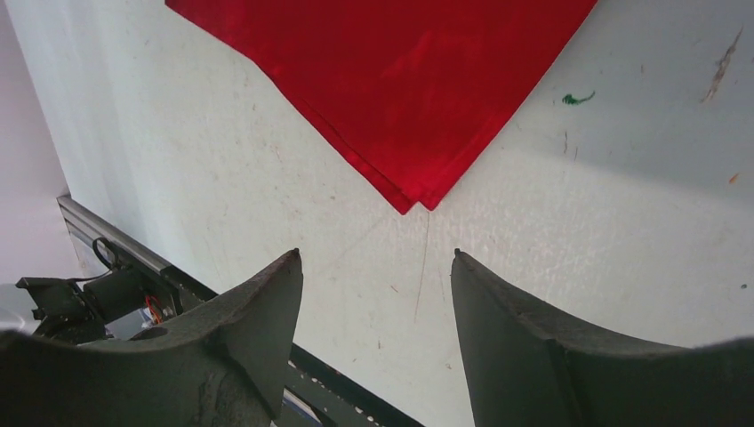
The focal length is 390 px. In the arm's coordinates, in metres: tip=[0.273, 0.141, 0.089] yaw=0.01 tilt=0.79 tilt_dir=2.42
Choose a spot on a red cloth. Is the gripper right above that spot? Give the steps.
Red cloth: at (406, 75)
Going straight down, the gripper lands at: (465, 199)
Offset right in the image: about -0.035 m
Offset up in the image: about 0.063 m
Image right, in the arm's axes = (cos(yaw), sin(yaw)) = (cos(0.01), sin(0.01)) = (1.000, 0.010)
Image up, in the arm's axes = (-sin(yaw), cos(yaw)) = (-0.010, 1.000)
Move = offset right * image right + offset up * image up = -0.035 * (1.000, 0.010) + 0.063 * (-0.010, 1.000) = (-0.036, 0.063) m
Goal = tip + move = (0.273, 0.141) + (-0.036, 0.063) = (0.237, 0.204) m
Length of the move = sqrt((-0.036)^2 + 0.063^2) = 0.073 m
Lined up (within 0.02 m)? 0.073 >= 0.02, so no
